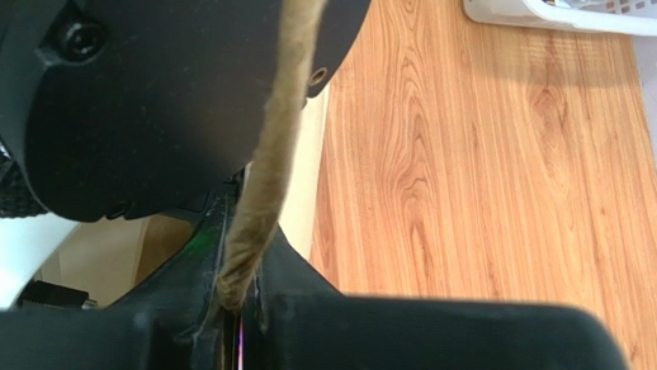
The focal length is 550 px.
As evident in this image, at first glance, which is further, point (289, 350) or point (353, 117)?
point (353, 117)

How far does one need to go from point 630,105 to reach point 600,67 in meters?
0.06

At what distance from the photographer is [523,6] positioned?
48.6cm

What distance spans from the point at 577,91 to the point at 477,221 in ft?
0.69

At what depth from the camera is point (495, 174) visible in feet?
1.90

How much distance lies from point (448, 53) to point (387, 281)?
23.7cm

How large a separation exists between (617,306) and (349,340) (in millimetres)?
685

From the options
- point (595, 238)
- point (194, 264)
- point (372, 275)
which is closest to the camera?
point (194, 264)

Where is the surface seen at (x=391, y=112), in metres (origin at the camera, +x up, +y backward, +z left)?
(0.069, -0.527, -0.056)

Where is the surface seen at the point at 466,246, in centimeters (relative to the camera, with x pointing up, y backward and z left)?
(-5.7, -55.3, -12.7)

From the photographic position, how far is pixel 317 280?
0.301 ft

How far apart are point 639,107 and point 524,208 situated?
22.7 centimetres

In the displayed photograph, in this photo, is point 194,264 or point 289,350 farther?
point 194,264

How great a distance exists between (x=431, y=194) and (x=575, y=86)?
0.24 meters

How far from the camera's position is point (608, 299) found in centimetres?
63.5

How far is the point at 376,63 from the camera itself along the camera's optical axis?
52.4 centimetres

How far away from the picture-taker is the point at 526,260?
1.927 feet

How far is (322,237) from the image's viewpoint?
478 millimetres

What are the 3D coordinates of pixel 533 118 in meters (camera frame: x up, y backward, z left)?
(0.072, -0.614, -0.211)

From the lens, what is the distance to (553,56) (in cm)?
64.1

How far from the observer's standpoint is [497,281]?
56.6cm

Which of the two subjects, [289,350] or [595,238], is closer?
[289,350]

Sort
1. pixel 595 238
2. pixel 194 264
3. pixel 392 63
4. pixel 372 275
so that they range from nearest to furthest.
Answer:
pixel 194 264, pixel 372 275, pixel 392 63, pixel 595 238
